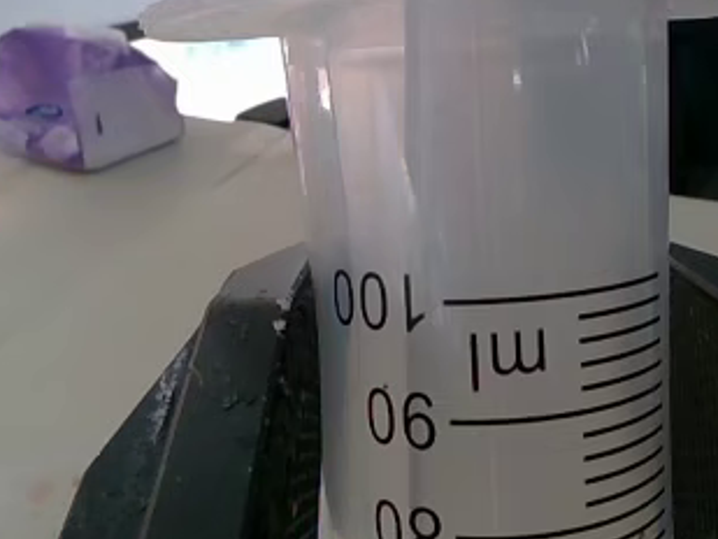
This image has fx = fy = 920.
I need to know: is the syringe barrel at column 491, row 338 over 16 cm from the camera? It may not be in the frame, in which case answer "missing".
Answer: no
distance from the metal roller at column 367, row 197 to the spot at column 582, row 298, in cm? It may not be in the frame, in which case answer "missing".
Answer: missing
Are the camera and the spot at column 616, row 331 separated by more than 20 cm?
Answer: no
